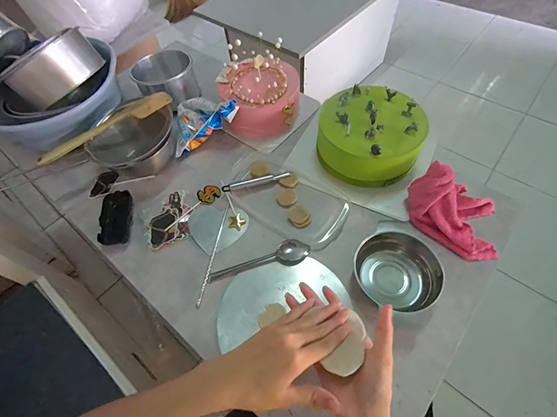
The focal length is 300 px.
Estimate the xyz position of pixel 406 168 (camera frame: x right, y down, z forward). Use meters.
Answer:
(0.237, -0.074, 0.550)

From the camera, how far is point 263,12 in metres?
1.25

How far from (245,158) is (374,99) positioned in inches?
11.15

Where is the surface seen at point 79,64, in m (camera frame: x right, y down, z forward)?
(-0.392, -0.285, 0.583)

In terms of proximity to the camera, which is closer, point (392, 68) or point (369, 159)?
point (369, 159)

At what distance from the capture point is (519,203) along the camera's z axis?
112.1cm

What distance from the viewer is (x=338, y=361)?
0.30 meters

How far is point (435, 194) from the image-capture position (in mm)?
493

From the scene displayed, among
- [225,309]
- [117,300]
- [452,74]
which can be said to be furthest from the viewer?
[452,74]

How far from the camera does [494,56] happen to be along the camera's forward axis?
1.60 m

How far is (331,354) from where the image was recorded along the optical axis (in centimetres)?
30.4

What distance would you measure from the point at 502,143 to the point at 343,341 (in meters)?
1.40

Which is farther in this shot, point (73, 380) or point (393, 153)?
point (73, 380)

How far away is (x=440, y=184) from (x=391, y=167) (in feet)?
0.27

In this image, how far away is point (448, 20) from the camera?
184.9 centimetres

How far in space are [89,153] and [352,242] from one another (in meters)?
0.53

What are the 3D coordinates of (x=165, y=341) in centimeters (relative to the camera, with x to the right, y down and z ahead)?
(-32.8, 38.5, 85.7)

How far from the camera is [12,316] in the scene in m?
0.69

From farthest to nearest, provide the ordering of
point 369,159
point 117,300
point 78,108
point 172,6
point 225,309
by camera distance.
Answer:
point 172,6, point 117,300, point 78,108, point 369,159, point 225,309

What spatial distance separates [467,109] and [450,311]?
1264 millimetres

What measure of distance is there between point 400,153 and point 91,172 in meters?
0.62

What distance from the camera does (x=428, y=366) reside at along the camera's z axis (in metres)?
0.41

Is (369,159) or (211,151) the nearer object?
(369,159)
